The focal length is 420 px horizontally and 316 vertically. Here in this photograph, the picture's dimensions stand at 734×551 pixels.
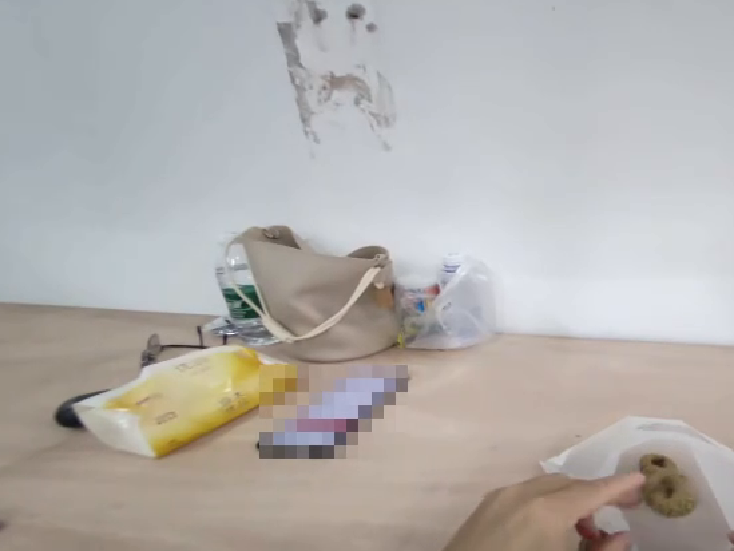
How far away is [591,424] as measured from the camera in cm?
37.4

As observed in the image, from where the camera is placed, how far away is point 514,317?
0.634 m

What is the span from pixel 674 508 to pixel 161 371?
50.1 cm

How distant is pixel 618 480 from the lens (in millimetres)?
187

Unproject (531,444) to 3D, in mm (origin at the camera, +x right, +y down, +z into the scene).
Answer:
(143, 216, 371)

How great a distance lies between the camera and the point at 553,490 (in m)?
0.186

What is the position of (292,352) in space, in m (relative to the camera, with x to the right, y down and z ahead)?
(-0.093, 0.145, 0.689)

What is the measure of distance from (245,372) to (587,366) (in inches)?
15.64

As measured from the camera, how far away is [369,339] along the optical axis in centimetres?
65.7

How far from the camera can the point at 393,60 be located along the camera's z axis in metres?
0.600

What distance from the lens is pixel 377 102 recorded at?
24.94 inches

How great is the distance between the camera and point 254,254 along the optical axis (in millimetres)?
650

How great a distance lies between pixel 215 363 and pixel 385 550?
329 mm

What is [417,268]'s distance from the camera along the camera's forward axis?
67.2cm

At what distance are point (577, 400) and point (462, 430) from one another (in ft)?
0.429

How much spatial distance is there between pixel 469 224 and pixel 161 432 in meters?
0.445

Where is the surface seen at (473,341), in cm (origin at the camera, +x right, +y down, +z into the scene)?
(14.0, 12.7, 60.3)
